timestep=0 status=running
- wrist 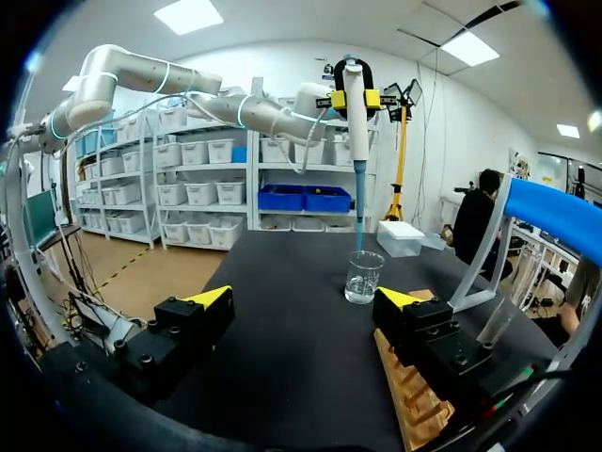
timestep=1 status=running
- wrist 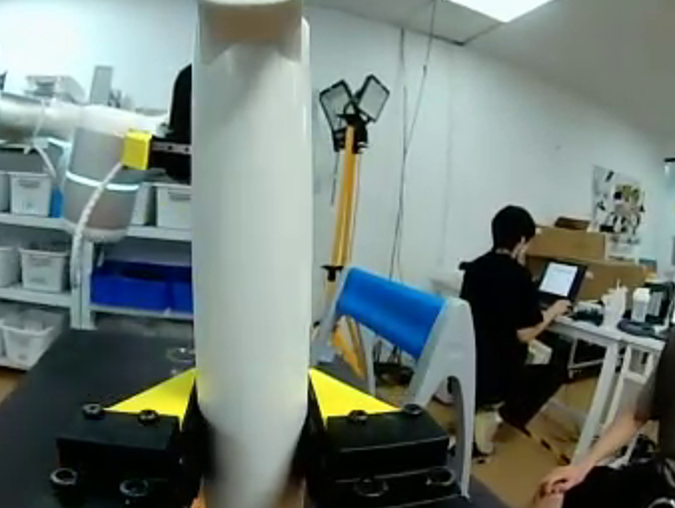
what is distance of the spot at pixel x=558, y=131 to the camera Around 11.9 ft.
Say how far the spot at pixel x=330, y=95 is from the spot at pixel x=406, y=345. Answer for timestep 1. 7.1 ft or so.
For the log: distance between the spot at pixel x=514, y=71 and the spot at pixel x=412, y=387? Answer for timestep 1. That's roughly 12.5 ft.
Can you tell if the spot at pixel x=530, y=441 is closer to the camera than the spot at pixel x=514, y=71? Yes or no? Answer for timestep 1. Yes
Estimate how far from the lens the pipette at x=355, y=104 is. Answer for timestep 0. 0.7 ft.
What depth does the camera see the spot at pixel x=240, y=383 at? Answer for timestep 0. Its depth is about 0.6 ft.
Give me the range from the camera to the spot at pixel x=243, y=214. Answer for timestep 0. The camera is 6.8 ft from the spot at pixel x=243, y=214.
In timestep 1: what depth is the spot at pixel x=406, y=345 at 1.5 ft.
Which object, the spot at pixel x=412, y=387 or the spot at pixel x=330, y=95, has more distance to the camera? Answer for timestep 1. That would be the spot at pixel x=330, y=95.
